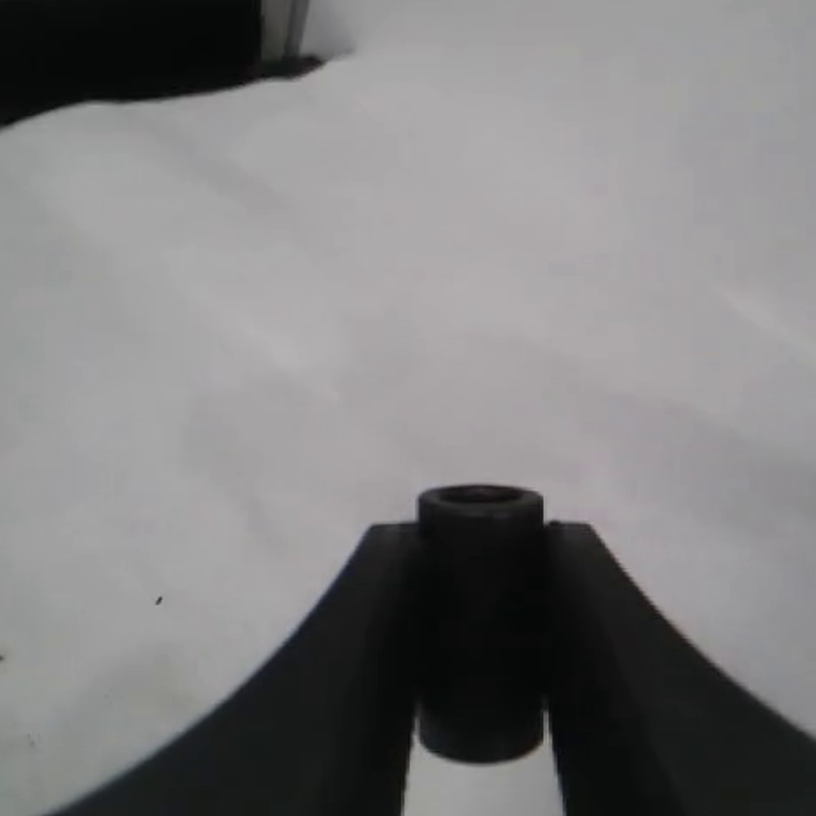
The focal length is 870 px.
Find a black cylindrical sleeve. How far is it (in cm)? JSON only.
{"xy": [479, 623], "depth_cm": 10.6}
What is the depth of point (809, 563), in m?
0.511
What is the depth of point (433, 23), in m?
0.735
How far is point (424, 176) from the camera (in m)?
0.768
